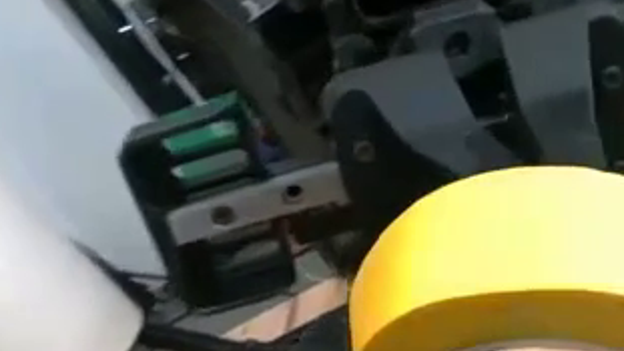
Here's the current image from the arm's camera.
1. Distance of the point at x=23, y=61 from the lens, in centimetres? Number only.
298.6
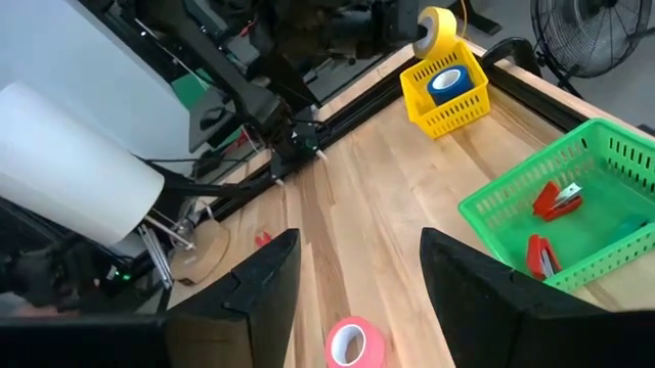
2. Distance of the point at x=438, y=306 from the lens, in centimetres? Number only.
9.2
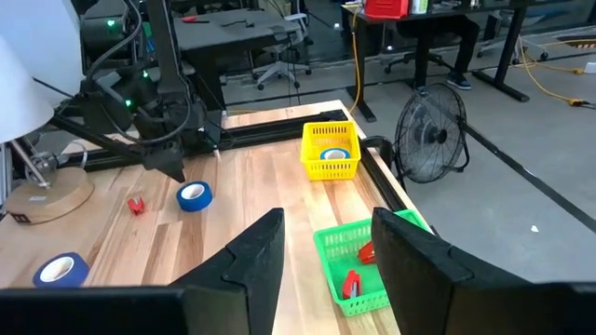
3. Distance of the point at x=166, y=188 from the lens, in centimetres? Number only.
62.5
